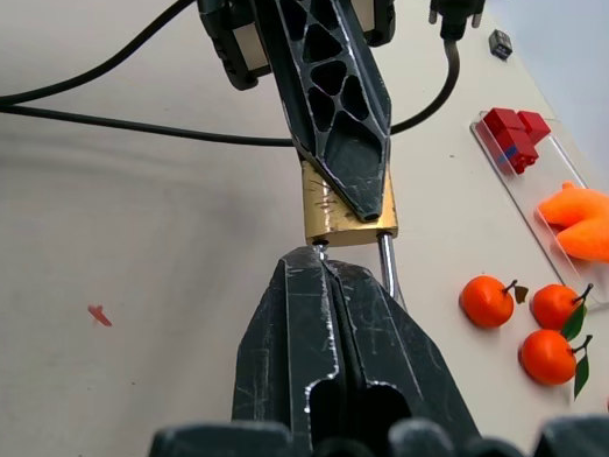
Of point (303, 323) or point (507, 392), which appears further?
point (507, 392)

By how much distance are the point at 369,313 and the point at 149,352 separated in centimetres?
20.4

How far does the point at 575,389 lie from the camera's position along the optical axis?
1.205 ft

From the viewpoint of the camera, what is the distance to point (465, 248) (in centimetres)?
41.5

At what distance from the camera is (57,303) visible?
0.236 metres

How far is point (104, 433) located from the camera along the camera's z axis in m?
0.216

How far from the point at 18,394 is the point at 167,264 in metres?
0.104

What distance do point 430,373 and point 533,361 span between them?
35.0 centimetres

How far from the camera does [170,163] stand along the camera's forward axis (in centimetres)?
31.6

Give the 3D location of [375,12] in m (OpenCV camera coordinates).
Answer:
(0.025, -0.076, 0.165)

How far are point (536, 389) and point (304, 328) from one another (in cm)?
36.3

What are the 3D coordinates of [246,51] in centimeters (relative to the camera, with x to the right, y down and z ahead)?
(-1.9, -5.8, 15.2)

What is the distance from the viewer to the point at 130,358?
0.240 m

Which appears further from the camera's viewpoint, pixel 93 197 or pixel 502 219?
pixel 502 219

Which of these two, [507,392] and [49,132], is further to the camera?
[507,392]

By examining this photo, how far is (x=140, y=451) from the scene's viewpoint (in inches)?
8.63

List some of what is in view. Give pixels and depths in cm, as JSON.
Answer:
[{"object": "brass padlock", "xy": [345, 211], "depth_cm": 11.9}]

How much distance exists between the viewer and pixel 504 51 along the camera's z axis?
0.692 metres
